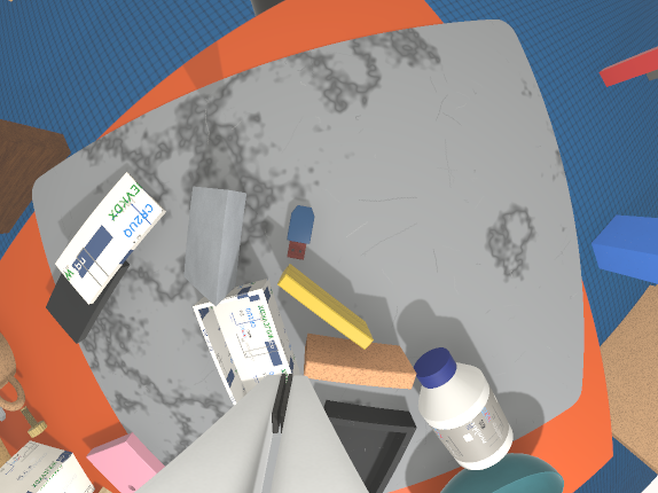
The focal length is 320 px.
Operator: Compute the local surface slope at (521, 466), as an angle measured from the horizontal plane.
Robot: 83 degrees
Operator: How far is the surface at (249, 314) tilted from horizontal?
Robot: 0 degrees
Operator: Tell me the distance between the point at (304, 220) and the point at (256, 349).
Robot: 10.6 centimetres
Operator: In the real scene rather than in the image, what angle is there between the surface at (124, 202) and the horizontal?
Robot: 15 degrees
